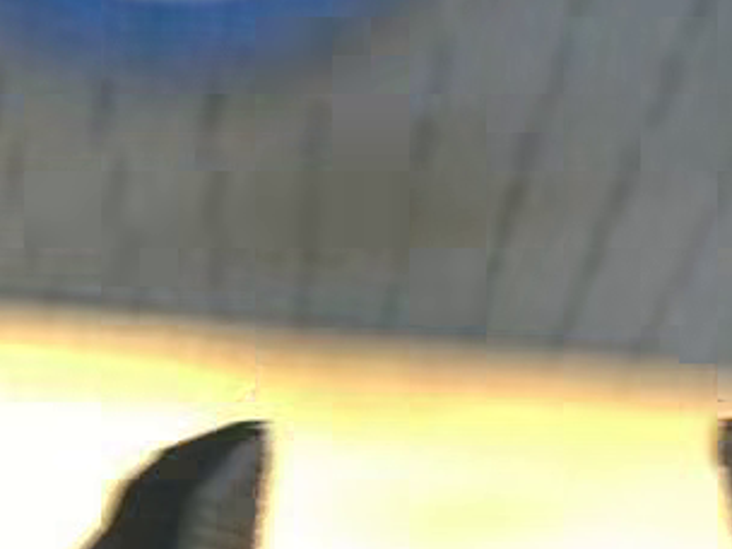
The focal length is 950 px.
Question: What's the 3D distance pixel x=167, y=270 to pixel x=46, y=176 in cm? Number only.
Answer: 4.2

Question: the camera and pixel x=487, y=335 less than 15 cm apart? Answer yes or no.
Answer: no

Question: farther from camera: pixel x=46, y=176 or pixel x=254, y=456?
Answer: pixel x=46, y=176

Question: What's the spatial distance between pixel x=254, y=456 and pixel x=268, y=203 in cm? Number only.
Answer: 15.9

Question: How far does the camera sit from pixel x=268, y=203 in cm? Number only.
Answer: 24.6

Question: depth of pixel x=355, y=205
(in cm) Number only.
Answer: 24.7

